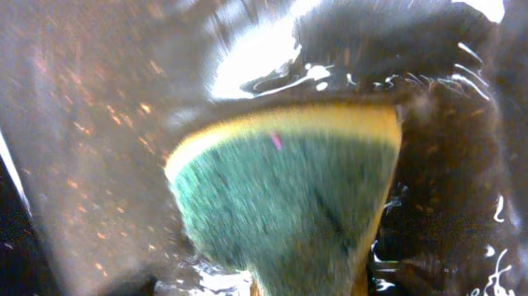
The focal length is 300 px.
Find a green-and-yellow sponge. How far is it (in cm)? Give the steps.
Position in the image: (286, 205)
Edges: (183, 219), (378, 219)
Size in pixels = 378 - 183 = 195 px
True size ≈ 5.3 cm
Depth = focal length × true size / size in pixels = 300 × 5.3 / 195 = 8.2 cm
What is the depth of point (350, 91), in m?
0.080
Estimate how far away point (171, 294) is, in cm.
11.2
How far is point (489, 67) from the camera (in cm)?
7.3
